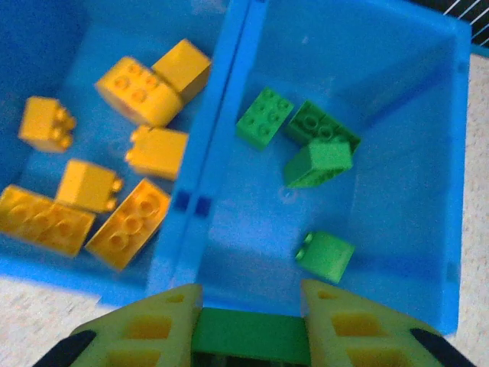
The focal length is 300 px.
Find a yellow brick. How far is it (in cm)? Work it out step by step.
Pixel: (134, 221)
Endpoints: (102, 259), (161, 190)
Size in pixels = sqrt((161 - 102)^2 + (259 - 190)^2) = 91 px
Real size: about 6.4 cm
Distance from the camera = focal length * real size / size in pixels = 300 * 6.4 / 91 = 21.1 cm
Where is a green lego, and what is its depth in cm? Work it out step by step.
Pixel: (260, 122)
Endpoints: (247, 141), (278, 96)
Size in pixels = sqrt((278 - 247)^2 + (141 - 96)^2) = 55 px
Real size: about 5.0 cm
Distance from the camera = focal length * real size / size in pixels = 300 * 5.0 / 55 = 27.3 cm
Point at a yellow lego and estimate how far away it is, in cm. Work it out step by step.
Pixel: (31, 218)
Endpoints: (34, 243), (50, 199)
Size in pixels = sqrt((50 - 34)^2 + (243 - 199)^2) = 47 px
Real size: about 3.2 cm
Distance from the camera = focal length * real size / size in pixels = 300 * 3.2 / 47 = 20.4 cm
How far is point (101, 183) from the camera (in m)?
0.22
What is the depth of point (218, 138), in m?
0.16
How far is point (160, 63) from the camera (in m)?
0.24
